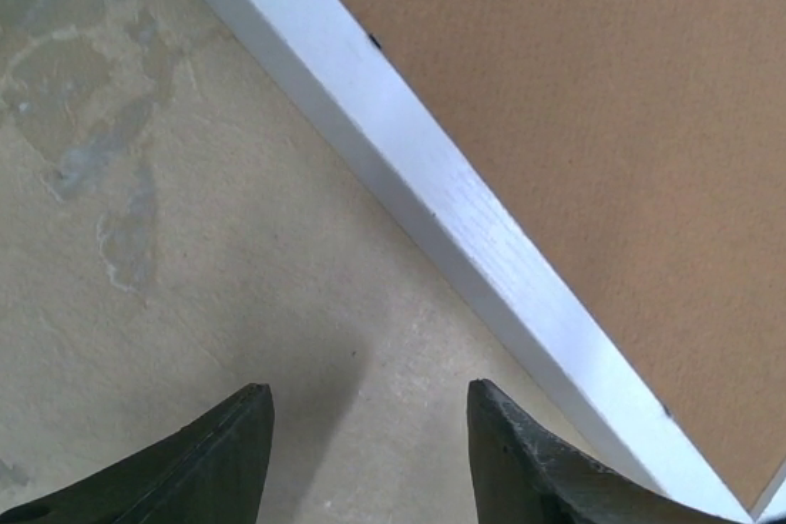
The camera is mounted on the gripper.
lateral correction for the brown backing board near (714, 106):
right
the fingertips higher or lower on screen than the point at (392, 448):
higher
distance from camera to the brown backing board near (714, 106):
213 millimeters
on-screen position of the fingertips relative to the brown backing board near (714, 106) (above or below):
below
